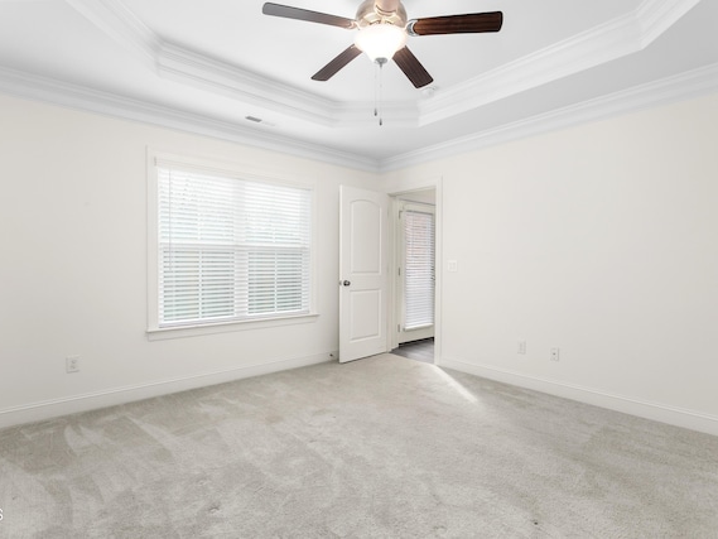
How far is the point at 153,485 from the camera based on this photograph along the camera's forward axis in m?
2.03

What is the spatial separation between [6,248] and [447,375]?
3.89 meters

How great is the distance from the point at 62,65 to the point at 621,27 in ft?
12.3

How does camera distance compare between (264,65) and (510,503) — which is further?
(264,65)

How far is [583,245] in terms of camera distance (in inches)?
127

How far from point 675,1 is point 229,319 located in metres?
4.07

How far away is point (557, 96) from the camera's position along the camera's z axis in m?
3.05

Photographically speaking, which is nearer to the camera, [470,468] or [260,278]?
[470,468]

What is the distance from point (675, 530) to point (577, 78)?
2801 mm

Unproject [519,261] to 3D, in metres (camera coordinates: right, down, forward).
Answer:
(1.57, -0.07, 3.66)

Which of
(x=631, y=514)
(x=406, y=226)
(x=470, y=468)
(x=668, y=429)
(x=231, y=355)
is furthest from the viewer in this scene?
(x=406, y=226)

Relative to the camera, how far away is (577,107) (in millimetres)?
3198

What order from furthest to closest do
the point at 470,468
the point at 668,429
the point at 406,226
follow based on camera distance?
1. the point at 406,226
2. the point at 668,429
3. the point at 470,468

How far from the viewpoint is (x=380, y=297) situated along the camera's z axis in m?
4.87

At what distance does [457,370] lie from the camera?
418 centimetres

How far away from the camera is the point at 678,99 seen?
2738 mm

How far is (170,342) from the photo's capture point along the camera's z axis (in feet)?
11.4

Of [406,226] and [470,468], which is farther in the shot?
[406,226]

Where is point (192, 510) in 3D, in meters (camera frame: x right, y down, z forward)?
(-0.80, 1.16, 1.83)

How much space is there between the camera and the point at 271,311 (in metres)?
4.17

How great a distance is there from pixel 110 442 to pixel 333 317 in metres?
2.56

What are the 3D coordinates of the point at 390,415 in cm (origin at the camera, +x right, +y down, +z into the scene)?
(25, 114, 294)

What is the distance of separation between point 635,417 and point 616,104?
8.15ft
